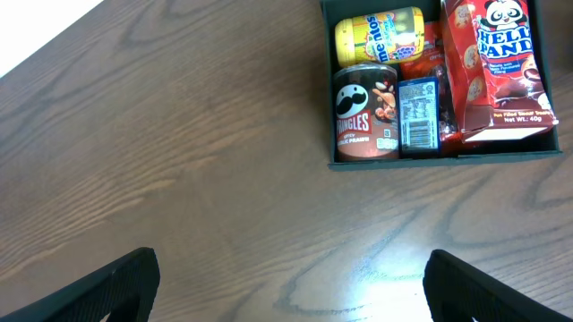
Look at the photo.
Q1. How deep is the red sweet bag at (502, 107) relative to the fingertips, in the gripper's pointing direction (inches)?
A1. 6.3 inches.

Q2. Please find the distance between the black box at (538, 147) and the gripper's fingertips. [inches]
A2. 10.9 inches.

Q3. For the red sweet bag at (502, 107), what's the left/right correction for the gripper (inches)?
A3. Right: 6.9 inches.

